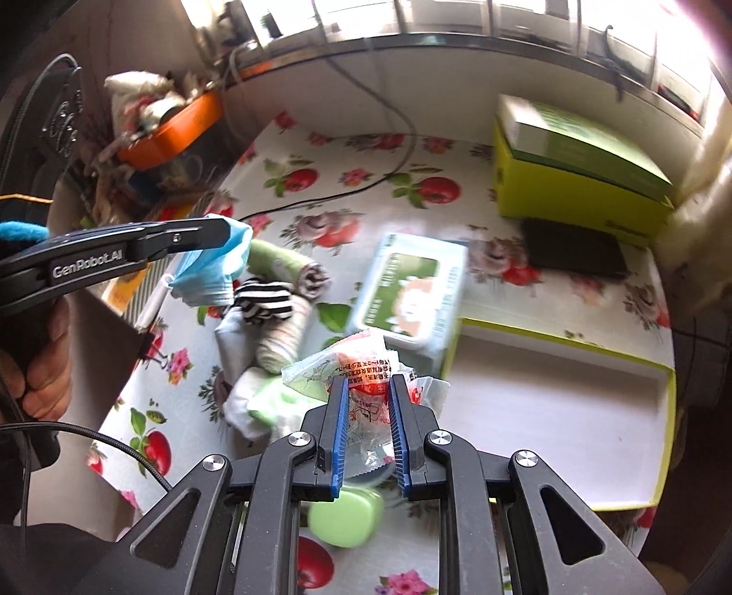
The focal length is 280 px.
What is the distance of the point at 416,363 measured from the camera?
0.715 ft

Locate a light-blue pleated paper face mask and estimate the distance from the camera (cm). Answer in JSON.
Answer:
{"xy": [208, 263], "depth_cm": 15.6}

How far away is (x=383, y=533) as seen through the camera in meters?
0.200

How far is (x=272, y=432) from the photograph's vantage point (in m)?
0.222

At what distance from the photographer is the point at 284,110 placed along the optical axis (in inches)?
18.35

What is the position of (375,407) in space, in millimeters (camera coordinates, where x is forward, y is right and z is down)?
(119, 4, 42)

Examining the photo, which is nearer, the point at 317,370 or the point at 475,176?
the point at 317,370

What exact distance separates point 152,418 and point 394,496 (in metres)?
0.346

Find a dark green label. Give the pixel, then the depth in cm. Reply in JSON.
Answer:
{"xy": [411, 293], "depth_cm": 23.5}

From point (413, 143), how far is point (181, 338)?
1.696ft

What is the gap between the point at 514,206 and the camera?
31.7cm

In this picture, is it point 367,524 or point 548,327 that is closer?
point 367,524

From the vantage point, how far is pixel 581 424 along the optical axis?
0.655 feet

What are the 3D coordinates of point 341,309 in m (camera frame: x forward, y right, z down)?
(0.319, -0.027, -0.002)

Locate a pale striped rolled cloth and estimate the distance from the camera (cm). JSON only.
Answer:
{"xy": [283, 336], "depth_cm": 26.6}

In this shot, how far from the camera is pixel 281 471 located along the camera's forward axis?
0.064 m

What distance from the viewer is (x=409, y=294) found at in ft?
0.771

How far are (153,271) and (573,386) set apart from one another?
0.661 m

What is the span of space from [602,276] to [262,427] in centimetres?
43.5

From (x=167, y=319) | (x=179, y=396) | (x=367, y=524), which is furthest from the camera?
(x=167, y=319)
